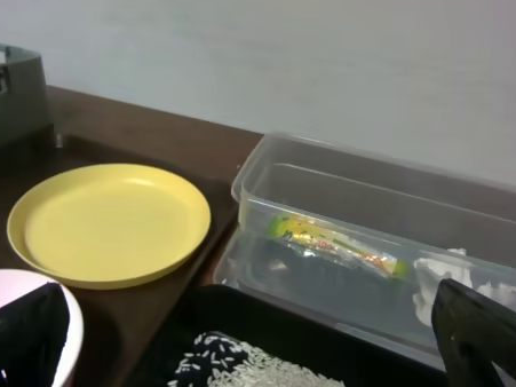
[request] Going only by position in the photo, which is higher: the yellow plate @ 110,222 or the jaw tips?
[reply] The yellow plate @ 110,222 is higher in the photo.
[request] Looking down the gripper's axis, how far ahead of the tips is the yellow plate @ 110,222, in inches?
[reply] 9.8 in or so.
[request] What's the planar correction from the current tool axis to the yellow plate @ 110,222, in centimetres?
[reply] Shift 13.5 cm left and 12.4 cm down.
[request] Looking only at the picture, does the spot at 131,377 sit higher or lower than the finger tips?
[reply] In the picture, the spot at 131,377 appears lower than the finger tips.
